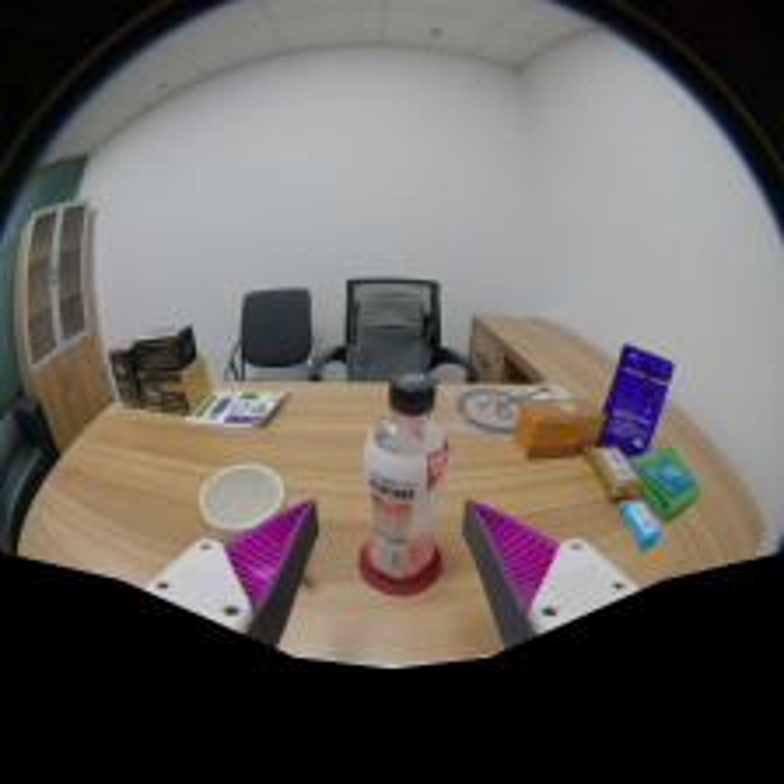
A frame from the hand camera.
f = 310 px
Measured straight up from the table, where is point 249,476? 79 millimetres.
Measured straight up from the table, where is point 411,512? 121 millimetres.
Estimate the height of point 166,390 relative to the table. 58 millimetres.
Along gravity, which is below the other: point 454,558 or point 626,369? Point 454,558.
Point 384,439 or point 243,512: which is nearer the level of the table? Point 243,512.
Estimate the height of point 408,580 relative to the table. 0 millimetres.
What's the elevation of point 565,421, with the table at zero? 69 millimetres.
